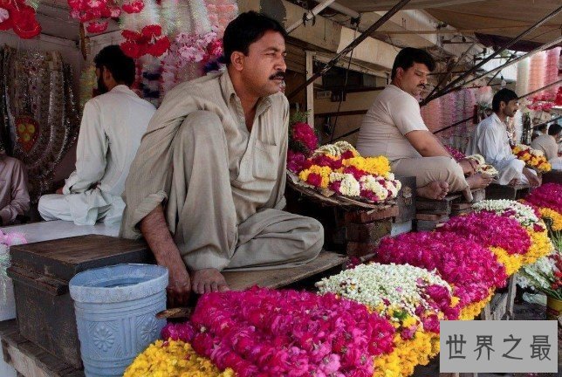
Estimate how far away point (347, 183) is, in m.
3.256
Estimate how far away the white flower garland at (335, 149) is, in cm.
383.9
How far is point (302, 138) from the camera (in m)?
3.670
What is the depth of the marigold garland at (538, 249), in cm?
397.1
